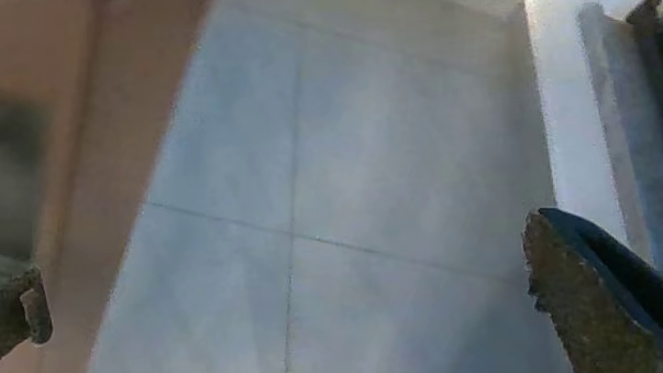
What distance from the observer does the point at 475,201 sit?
1.932m

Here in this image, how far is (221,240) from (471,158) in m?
0.799

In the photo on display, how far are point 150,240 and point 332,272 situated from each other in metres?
0.426

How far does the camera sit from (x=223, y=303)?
144.8 centimetres

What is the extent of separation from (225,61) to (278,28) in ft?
0.712

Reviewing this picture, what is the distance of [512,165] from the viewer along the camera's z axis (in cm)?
207.0

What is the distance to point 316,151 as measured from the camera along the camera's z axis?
70.13 inches

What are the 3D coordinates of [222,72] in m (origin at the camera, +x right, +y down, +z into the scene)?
(-0.278, -0.284, 1.779)

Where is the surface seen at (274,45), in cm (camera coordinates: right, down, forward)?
(-16.0, -36.8, 190.9)

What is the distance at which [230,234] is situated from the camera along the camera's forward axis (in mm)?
1543

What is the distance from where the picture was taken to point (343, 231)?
5.542 feet

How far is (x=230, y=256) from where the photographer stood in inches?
59.66

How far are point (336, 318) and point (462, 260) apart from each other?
16.16 inches

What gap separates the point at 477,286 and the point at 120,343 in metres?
0.903

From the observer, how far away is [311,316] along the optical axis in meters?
1.529

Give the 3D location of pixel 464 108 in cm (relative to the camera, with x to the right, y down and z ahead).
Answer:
(35.9, -21.3, 210.6)

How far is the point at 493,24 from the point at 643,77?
54.4cm

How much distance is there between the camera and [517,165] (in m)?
2.079
